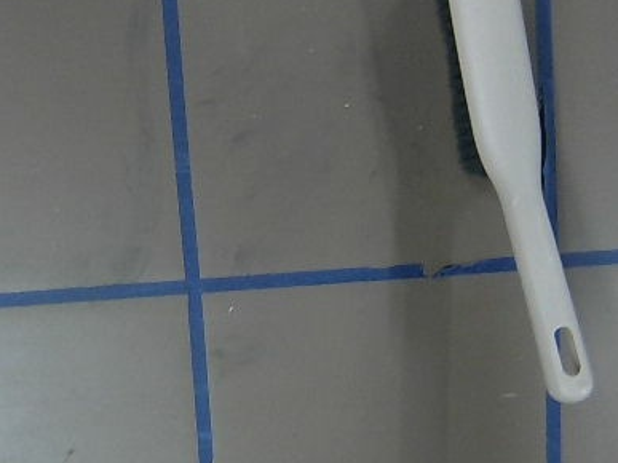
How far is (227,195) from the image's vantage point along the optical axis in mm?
484

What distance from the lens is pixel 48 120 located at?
470mm

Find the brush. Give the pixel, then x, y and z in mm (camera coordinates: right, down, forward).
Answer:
(510, 112), at (114, -68, 442)

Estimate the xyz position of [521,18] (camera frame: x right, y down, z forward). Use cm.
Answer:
(12.0, -12.1, 44.5)

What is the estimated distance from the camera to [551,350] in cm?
42.2

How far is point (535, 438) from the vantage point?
51.5cm

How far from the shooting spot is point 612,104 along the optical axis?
0.50 metres

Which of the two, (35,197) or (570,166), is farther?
(570,166)

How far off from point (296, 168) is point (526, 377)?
0.691 ft

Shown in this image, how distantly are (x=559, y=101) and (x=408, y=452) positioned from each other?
0.830 feet

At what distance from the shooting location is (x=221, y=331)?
490 mm

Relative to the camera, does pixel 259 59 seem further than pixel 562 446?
No

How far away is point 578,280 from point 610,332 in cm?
4.3

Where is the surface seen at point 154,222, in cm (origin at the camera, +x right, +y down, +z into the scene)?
(-10.2, -0.6, 48.1)

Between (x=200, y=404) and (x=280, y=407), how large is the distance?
2.14 inches

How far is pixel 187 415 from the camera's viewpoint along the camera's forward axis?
1.612 ft

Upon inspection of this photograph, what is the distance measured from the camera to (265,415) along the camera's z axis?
1.628ft

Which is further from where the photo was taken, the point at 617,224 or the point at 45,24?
the point at 617,224
